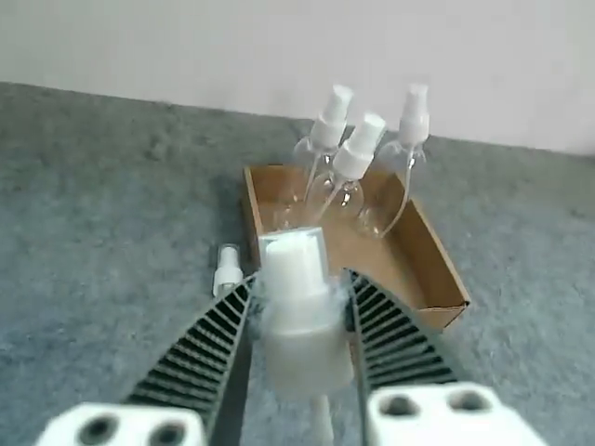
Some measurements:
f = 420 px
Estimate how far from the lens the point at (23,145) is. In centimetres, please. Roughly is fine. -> Around 37 cm.
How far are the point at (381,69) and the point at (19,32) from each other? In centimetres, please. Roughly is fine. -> ~36 cm
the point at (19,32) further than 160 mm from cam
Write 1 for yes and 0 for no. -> 1
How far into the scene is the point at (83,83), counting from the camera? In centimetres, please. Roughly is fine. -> Looks like 44 cm.
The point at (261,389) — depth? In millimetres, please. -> The depth is 271 mm.
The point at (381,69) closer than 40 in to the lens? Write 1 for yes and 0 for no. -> 1
